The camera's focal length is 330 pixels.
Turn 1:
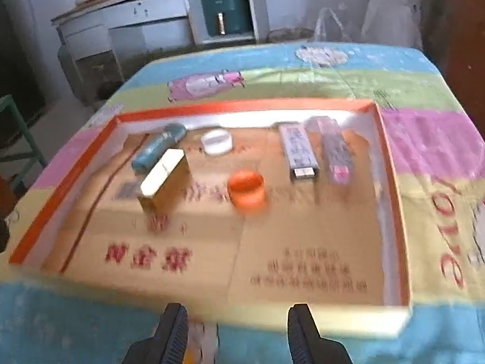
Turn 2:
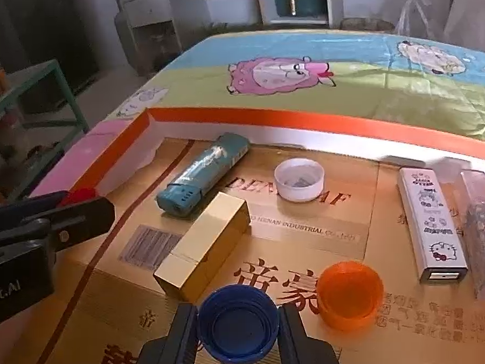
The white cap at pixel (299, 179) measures 1.2 in across.
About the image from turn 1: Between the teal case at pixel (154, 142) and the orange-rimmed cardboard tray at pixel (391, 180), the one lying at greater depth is the teal case.
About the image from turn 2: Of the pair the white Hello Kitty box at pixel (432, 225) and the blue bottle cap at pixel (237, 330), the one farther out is the white Hello Kitty box.
